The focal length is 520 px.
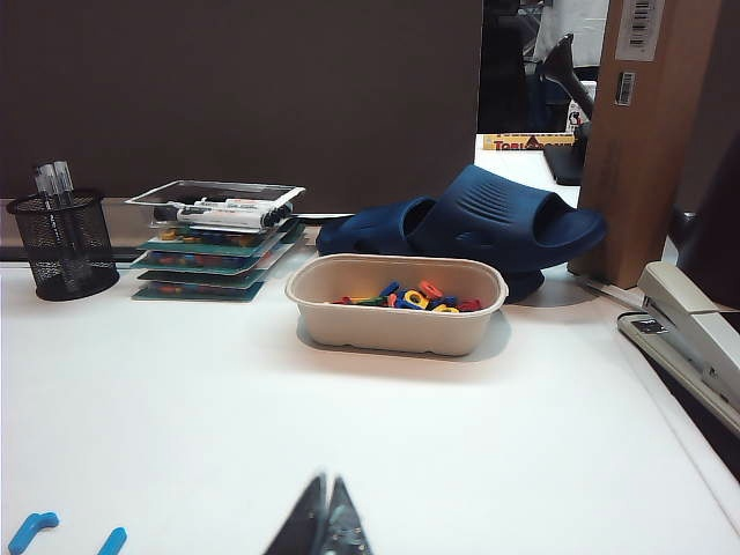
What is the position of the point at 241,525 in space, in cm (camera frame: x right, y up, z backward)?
(-7.5, -13.8, -29.3)

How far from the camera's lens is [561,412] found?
1.227 feet

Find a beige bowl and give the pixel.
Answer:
[397, 302]

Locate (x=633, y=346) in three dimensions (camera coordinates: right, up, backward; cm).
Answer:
(21.8, -6.0, -45.0)

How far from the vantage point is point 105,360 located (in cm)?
45.1

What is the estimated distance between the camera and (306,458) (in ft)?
1.112

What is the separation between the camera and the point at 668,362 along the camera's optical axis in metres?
0.411

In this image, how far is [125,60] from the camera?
665 millimetres

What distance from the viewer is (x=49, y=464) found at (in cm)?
33.9

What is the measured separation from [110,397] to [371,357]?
204 mm

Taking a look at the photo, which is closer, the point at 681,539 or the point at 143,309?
the point at 681,539

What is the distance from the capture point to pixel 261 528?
0.291m

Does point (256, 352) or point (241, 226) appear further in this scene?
point (241, 226)

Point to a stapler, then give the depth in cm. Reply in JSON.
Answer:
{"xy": [688, 328], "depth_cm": 39.4}

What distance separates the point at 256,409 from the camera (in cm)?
38.5

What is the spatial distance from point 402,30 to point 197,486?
54.5 centimetres

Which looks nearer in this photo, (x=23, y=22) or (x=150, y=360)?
(x=150, y=360)

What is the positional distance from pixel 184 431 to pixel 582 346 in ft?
1.065

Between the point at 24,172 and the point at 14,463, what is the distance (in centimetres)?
53.9
